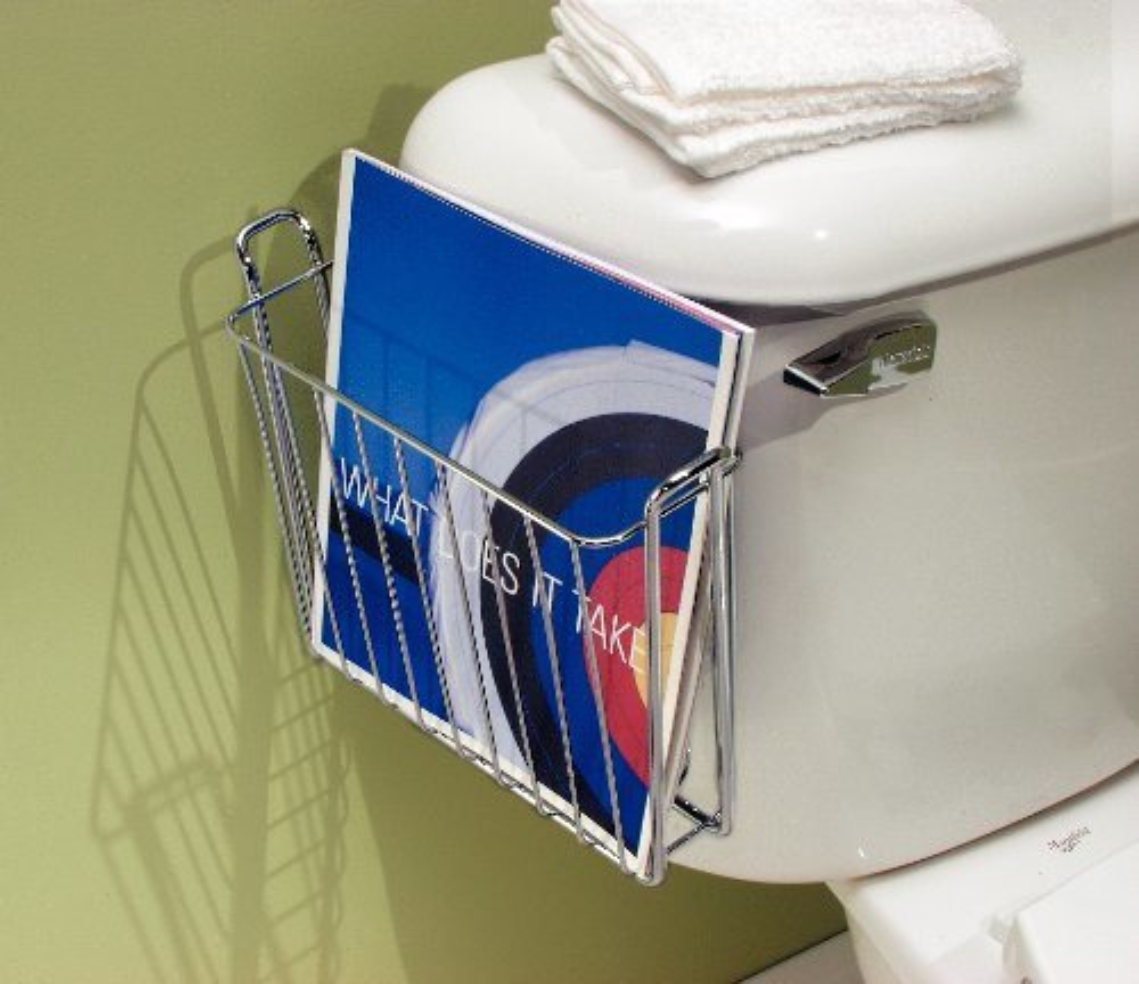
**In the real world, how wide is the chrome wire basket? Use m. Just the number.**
0.22

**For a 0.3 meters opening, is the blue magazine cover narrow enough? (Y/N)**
Y

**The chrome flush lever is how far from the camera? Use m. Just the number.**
1.15

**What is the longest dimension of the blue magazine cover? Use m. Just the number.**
0.32

